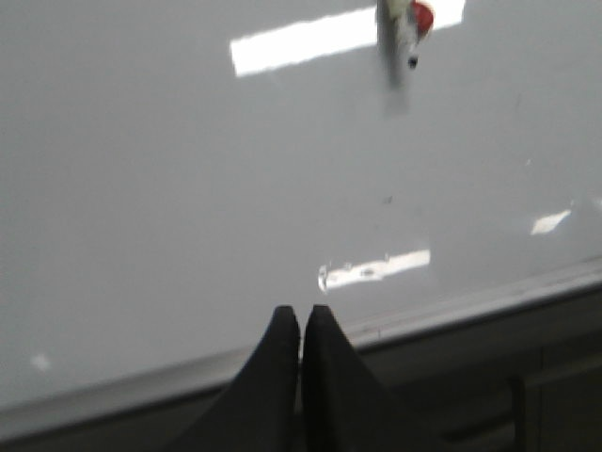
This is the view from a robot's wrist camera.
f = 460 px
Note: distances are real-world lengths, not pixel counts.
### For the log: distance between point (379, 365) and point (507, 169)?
6.5 inches

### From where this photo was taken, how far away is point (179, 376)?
11.1 inches

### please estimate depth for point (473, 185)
13.0 inches

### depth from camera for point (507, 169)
13.2 inches

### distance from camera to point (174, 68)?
13.2 inches

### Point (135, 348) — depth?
11.3 inches

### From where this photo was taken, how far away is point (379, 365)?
12.4 inches

